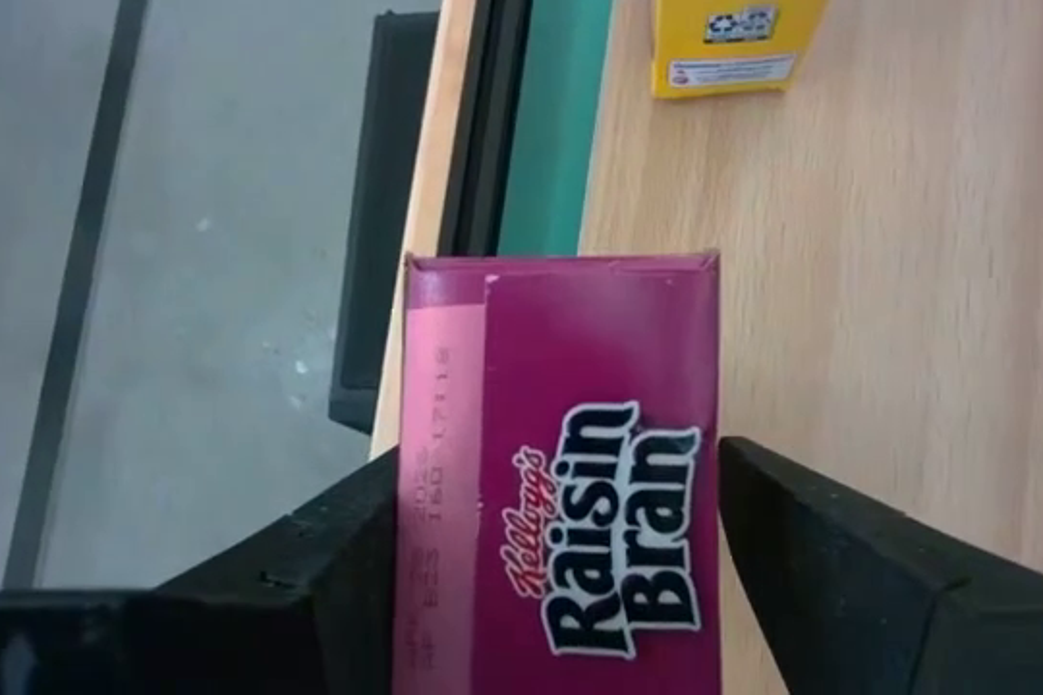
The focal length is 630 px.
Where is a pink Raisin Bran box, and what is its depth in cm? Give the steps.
Pixel: (557, 549)
Endpoints: (400, 474), (715, 474)
Size in the image = 715 - 400 = 315 px
Real size ~ 3.8 cm
Depth = focal length * real size / size in the image = 630 * 3.8 / 315 = 7.6 cm
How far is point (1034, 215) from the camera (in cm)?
18.0
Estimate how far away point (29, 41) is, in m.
1.428
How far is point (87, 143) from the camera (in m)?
1.354
